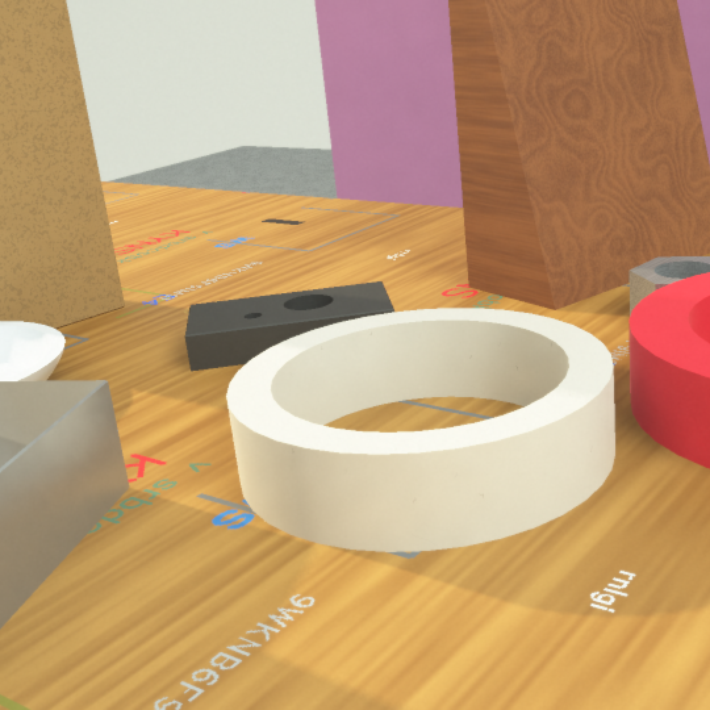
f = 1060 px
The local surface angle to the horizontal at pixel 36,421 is 0°.
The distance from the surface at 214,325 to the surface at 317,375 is 7.3 cm.
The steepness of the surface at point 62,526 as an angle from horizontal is 90°.
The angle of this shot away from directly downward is 70°.
